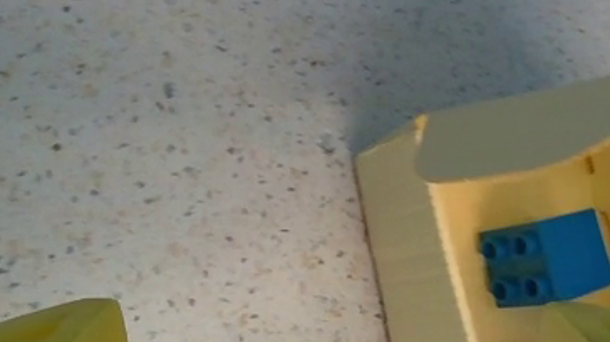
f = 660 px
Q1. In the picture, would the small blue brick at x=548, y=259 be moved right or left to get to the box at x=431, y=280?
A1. left

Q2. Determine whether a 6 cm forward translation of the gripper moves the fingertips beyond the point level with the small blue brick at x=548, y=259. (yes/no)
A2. no

